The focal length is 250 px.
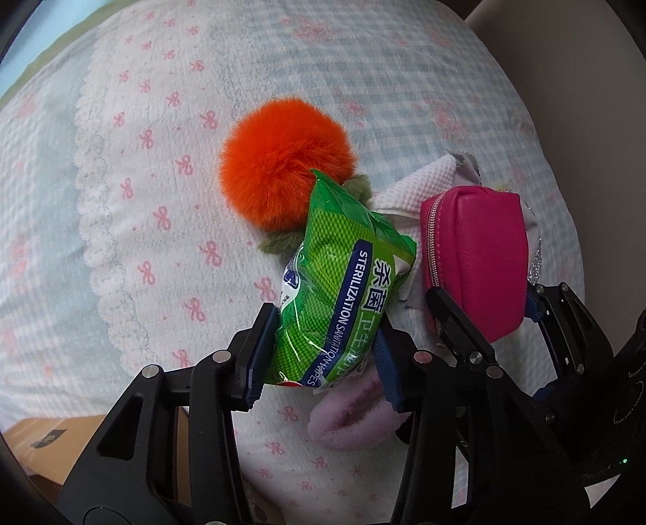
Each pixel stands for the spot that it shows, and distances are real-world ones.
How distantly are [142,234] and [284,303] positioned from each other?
0.350ft

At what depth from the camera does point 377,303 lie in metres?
0.094

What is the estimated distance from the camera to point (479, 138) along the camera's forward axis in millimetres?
198

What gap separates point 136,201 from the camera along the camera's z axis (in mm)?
129

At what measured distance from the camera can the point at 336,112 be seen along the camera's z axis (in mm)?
165

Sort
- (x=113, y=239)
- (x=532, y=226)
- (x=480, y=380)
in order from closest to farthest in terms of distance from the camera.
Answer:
(x=480, y=380) < (x=113, y=239) < (x=532, y=226)

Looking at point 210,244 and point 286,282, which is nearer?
point 286,282

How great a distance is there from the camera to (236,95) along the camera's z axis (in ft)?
0.487

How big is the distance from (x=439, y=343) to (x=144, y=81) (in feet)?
1.058

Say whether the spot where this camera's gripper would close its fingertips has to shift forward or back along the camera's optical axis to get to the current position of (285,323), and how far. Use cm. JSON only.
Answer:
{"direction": "back", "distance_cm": 2.6}

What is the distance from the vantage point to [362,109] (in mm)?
170

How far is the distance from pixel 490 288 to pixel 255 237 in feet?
0.464

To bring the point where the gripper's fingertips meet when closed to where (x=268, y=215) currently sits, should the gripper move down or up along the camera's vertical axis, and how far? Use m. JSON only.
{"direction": "up", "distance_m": 0.049}

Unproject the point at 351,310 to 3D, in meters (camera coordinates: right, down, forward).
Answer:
(0.010, 0.024, 0.091)

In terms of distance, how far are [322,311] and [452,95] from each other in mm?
246

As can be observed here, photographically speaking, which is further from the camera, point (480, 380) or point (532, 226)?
point (532, 226)

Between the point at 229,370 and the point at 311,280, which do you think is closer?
the point at 229,370

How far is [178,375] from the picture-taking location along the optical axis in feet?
0.223

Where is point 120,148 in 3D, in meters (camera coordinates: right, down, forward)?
(-0.149, -0.072, 0.127)

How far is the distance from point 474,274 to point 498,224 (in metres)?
0.032

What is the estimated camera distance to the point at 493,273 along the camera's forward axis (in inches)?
4.49

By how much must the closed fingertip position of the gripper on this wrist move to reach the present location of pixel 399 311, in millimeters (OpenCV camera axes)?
(54, 10, 36)

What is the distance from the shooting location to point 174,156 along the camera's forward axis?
137 millimetres

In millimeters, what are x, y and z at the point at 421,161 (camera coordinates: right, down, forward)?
(78, -68, 179)

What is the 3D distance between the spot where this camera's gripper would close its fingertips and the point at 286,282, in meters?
0.030

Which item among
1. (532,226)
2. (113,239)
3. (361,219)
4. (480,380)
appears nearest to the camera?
(480,380)

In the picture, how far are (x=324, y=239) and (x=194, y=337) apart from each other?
11.1 cm
